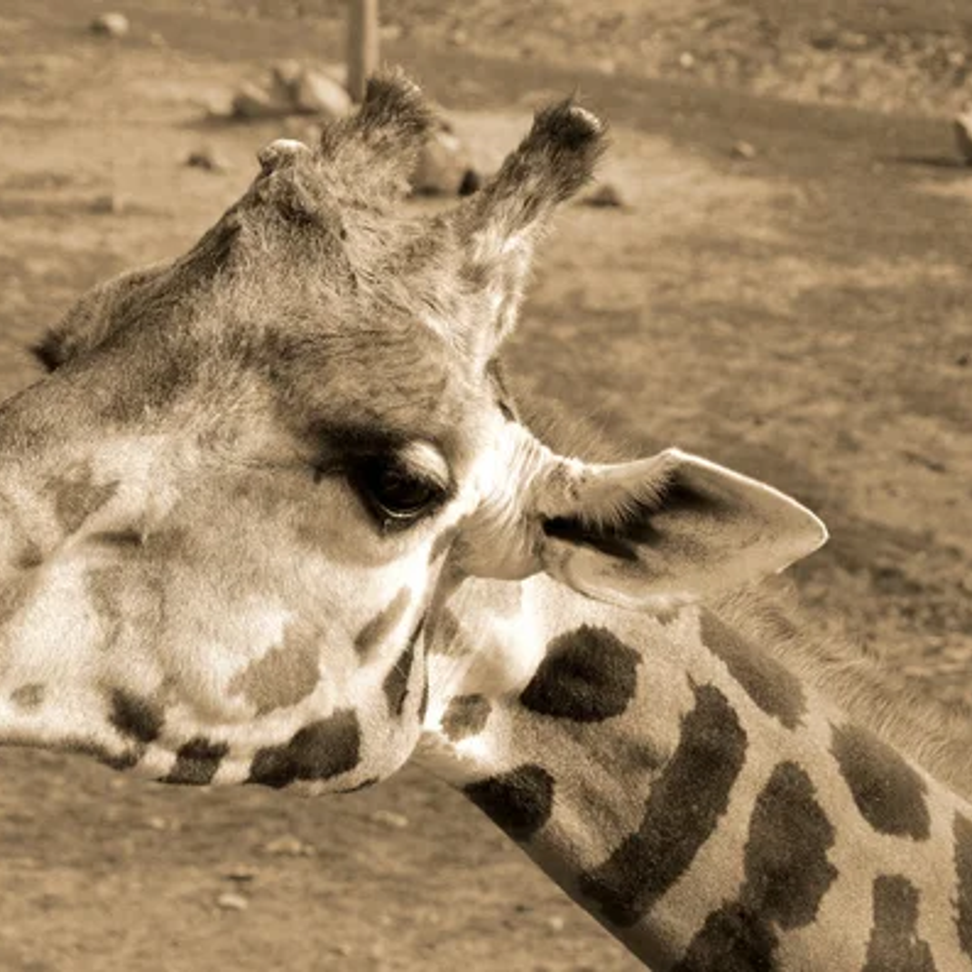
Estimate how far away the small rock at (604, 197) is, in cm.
1857.8
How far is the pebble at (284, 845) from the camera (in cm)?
857.0
